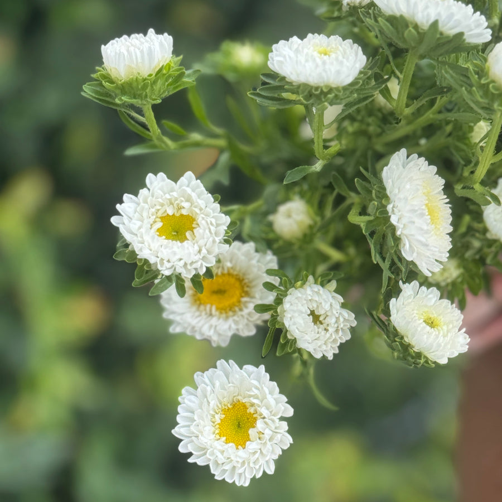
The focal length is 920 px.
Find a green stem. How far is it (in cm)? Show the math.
Location: (405, 82)
Edge pixels: (397, 116), (413, 51)
Size in the image = sqrt((413 - 397)^2 + (116 - 51)^2) = 67 px
True size ≈ 1.7 cm
Distance = focal length * true size / size in the image = 920 * 1.7 / 67 = 23.3 cm
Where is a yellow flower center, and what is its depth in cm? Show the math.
Location: (223, 291)
Edge pixels: (194, 298), (246, 286)
Size in the image = sqrt((246 - 194)^2 + (298 - 286)^2) = 53 px
True size ≈ 1.6 cm
Distance = focal length * true size / size in the image = 920 * 1.6 / 53 = 27.8 cm
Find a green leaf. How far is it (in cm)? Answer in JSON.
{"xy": [268, 341], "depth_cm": 24.7}
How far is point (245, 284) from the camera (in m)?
0.271
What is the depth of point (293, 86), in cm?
22.9
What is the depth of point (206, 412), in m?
0.238
